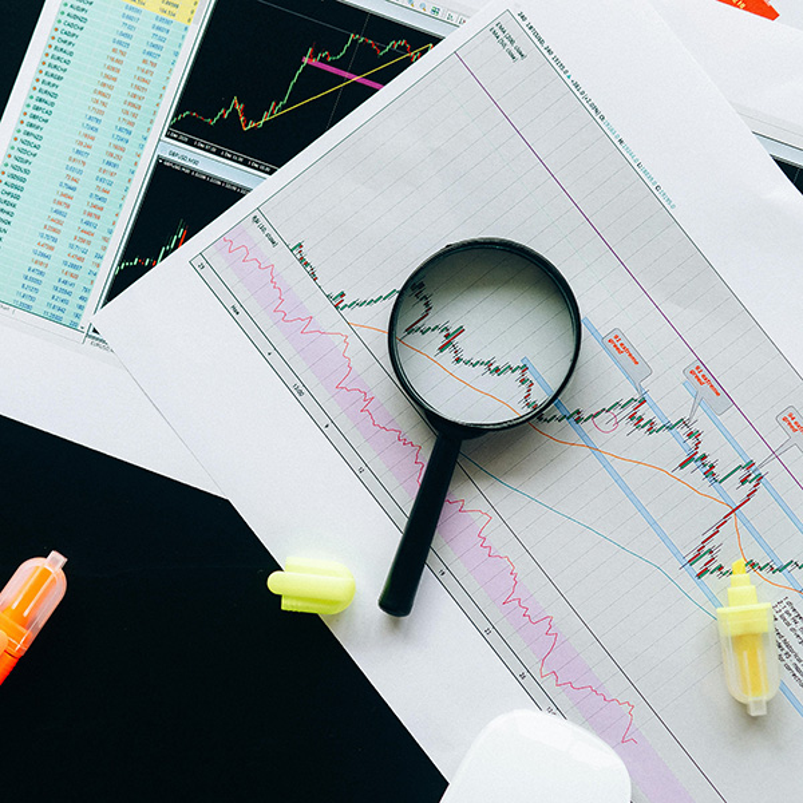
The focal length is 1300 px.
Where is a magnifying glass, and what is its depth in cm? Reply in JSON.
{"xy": [473, 367], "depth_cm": 45.5}
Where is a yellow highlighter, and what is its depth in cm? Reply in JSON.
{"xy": [748, 644], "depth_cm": 44.7}
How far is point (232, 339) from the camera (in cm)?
46.8
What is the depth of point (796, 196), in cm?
45.6
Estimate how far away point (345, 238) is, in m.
0.465
